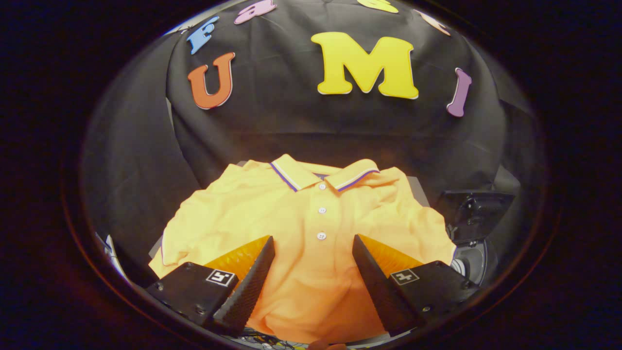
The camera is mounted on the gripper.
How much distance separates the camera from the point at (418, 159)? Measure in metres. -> 0.602 metres
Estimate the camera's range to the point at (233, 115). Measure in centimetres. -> 56.4 centimetres
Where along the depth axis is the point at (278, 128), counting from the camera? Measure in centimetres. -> 58.5 centimetres
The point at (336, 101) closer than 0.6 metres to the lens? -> Yes
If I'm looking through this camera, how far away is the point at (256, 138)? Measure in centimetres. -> 62.5 centimetres
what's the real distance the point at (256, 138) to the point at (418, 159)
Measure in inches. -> 28.8 inches
